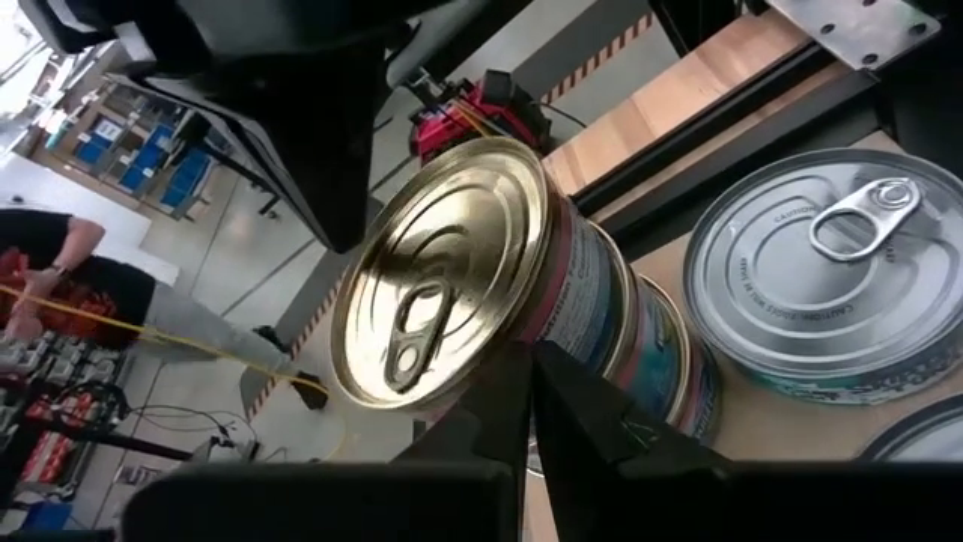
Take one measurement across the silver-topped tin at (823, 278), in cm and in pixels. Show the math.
Actual size ≈ 8.5 cm
Opposite edges: (823, 149), (823, 402)
Size in pixels = 402 - 149 = 253 px
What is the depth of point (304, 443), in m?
2.180
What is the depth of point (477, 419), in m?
0.068
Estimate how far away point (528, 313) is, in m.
0.112
